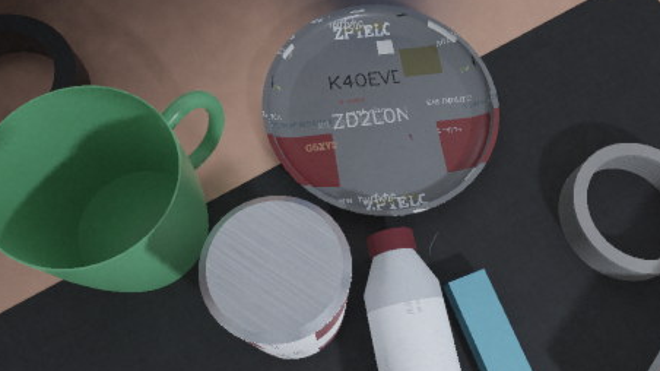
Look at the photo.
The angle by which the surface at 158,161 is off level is 81 degrees.
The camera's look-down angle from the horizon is 68 degrees.
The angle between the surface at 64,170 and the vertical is 5 degrees.
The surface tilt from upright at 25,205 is 3 degrees.
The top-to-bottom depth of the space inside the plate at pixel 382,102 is 1 centimetre.
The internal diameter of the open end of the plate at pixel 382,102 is 16 centimetres.
